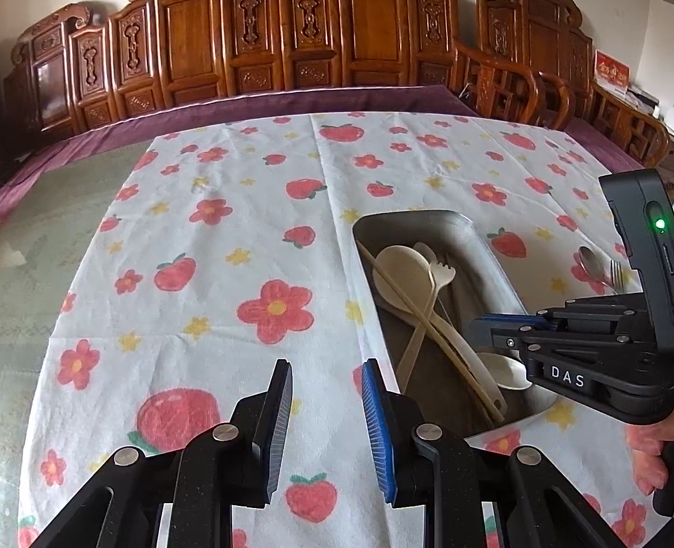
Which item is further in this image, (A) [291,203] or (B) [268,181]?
(B) [268,181]

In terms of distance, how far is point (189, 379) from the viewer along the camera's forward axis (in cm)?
24.7

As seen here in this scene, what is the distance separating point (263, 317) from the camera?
292 millimetres

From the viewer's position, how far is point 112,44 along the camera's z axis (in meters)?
0.871

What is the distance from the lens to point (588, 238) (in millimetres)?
384

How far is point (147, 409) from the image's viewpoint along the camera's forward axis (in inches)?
8.87

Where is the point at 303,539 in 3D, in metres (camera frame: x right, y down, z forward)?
(-0.021, 0.175, 0.168)

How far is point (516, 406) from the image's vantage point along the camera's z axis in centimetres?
23.1

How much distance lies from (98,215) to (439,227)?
48.0 cm

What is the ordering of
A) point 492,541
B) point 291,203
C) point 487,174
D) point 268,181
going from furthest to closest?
point 487,174 > point 268,181 > point 291,203 > point 492,541

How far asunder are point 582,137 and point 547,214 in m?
0.921

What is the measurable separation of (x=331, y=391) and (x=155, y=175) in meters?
0.451

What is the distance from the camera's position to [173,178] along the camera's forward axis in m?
0.464

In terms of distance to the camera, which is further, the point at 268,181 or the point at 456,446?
the point at 268,181

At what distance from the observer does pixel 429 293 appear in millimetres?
279

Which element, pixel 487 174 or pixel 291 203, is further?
pixel 487 174

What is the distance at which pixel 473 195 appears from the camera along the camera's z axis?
43.0 centimetres

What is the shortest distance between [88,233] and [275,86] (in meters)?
0.990

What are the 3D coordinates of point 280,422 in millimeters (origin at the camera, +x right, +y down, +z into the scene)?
(-17, 45, 92)

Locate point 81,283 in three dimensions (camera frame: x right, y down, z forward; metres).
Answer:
(-0.309, 0.009, 0.315)

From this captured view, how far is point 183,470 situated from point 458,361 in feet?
0.705

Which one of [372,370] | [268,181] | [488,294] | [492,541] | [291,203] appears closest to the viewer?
[372,370]

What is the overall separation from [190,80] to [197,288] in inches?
44.88
